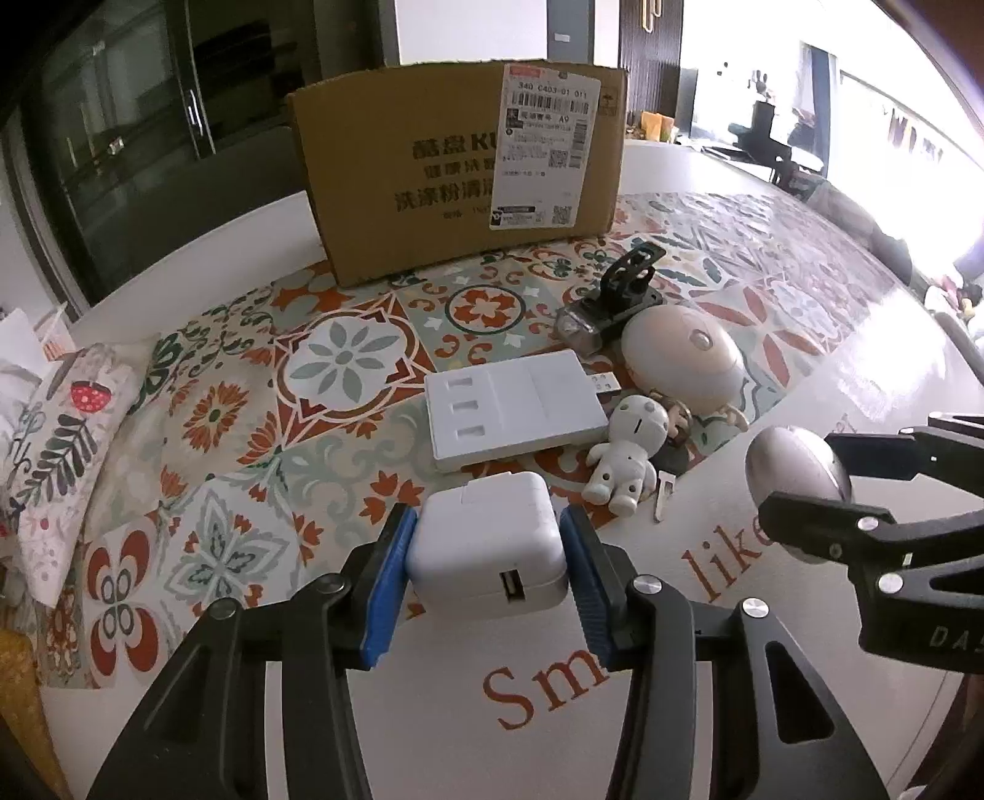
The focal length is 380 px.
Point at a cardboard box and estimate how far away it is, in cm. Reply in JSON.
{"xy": [456, 166], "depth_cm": 20.8}
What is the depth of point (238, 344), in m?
0.229
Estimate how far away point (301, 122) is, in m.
0.148
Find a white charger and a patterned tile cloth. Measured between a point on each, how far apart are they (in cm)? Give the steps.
White charger: at (486, 542), depth: about 9.6 cm
Patterned tile cloth: at (344, 370), depth: about 20.5 cm
Gap across the image: about 10.1 cm
Depth gap = 20.5 - 9.6 = 10.9 cm
Straight-line distance = sqrt(gap across the image^2 + depth gap^2) = sqrt(10.1^2 + 10.9^2) = 14.9 cm
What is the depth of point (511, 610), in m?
0.099
